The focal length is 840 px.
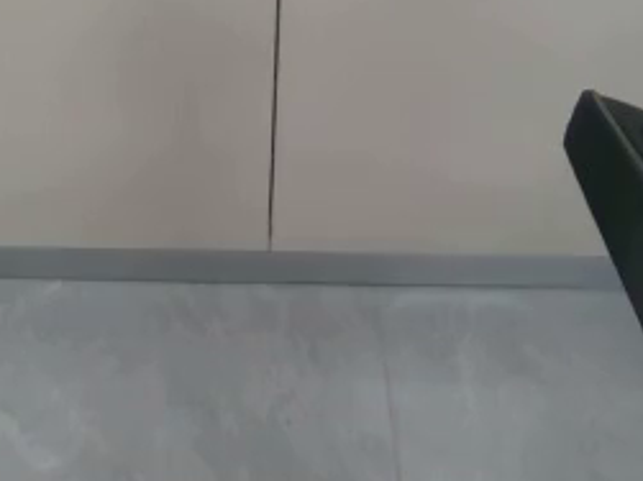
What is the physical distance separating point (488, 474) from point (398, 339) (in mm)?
174

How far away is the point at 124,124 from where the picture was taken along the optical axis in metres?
0.757

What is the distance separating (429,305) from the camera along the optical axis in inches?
40.07

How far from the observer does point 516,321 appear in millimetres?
1018

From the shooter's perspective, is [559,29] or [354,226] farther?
[354,226]

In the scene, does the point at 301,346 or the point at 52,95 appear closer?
the point at 52,95

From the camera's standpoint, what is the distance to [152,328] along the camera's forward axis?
95.9 cm

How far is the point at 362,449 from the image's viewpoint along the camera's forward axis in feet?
2.948

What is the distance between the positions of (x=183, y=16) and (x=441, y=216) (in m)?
0.357

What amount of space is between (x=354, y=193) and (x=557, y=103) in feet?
0.682

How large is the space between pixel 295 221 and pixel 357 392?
203 millimetres

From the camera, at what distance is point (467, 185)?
33.69 inches

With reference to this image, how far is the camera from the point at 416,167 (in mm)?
832

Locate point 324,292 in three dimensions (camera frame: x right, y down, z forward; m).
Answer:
(-0.001, 0.060, 1.011)

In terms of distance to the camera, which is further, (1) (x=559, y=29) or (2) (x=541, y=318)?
(2) (x=541, y=318)

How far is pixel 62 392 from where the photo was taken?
2.943 ft

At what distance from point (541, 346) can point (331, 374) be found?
0.243 m

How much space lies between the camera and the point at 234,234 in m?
0.888

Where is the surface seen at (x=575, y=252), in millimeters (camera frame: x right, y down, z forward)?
(268, 9, 948)

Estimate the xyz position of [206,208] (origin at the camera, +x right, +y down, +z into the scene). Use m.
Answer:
(-0.120, -0.034, 0.854)

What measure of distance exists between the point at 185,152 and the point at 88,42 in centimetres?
15.2
